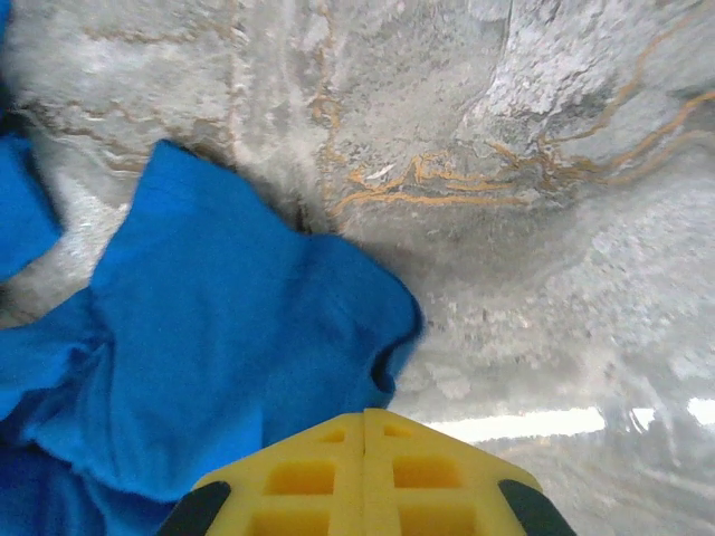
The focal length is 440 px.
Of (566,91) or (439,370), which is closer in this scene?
(566,91)

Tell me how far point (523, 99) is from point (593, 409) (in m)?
0.097

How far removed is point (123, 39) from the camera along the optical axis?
0.171m

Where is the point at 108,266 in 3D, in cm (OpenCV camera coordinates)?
(-11.3, -0.1, 19.5)

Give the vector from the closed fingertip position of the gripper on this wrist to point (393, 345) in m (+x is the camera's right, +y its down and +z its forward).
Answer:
(0.011, -0.010, 0.053)

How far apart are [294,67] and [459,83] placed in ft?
0.185

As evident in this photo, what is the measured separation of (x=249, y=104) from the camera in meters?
0.157

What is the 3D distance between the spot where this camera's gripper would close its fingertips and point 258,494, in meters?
0.036

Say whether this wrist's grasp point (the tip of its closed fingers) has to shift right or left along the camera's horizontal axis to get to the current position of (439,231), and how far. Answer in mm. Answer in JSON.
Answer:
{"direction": "right", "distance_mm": 25}

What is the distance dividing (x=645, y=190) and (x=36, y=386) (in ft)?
0.841

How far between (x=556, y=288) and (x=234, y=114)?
127 millimetres

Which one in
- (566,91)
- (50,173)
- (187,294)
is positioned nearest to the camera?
(566,91)

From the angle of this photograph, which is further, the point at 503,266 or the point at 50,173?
the point at 50,173

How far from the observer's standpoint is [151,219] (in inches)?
7.07

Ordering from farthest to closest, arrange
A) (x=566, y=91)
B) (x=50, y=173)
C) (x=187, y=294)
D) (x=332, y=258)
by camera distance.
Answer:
(x=50, y=173) → (x=187, y=294) → (x=332, y=258) → (x=566, y=91)

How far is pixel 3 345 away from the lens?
206 mm

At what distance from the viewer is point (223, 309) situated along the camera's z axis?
171 mm

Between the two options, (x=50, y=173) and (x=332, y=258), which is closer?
(x=332, y=258)

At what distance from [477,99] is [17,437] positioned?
0.253 meters

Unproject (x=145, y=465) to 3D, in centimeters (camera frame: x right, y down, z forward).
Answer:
(-8.7, 8.1, 17.7)

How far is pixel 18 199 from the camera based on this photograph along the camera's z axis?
20.0 cm

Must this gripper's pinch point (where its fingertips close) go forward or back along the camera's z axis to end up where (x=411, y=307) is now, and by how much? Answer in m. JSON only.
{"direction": "forward", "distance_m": 0.053}

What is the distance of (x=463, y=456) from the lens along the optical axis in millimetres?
71

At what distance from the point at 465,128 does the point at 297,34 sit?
2.54 inches

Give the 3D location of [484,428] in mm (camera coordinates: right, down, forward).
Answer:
(44, 56, 152)

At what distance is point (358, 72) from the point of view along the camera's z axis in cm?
13.9

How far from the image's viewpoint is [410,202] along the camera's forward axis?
14.3 cm
